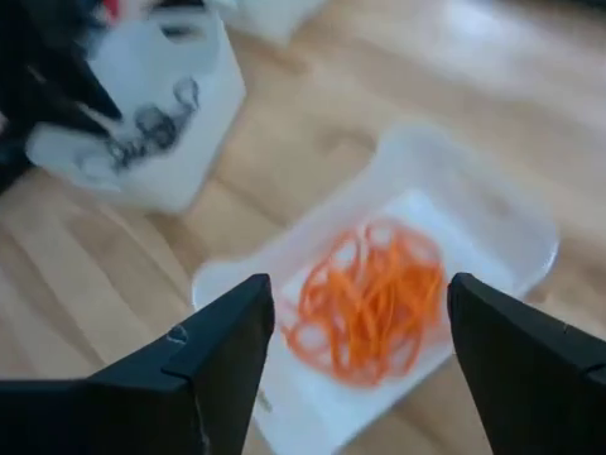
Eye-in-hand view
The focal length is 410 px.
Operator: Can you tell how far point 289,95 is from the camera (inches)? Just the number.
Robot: 17.4
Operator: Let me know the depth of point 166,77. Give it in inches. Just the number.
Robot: 19.7
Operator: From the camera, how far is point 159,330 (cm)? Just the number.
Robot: 35.9
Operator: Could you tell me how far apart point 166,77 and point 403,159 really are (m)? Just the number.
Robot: 0.334
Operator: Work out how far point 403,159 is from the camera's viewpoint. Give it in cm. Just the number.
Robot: 30.4
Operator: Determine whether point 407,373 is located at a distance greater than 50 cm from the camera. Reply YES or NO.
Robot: NO
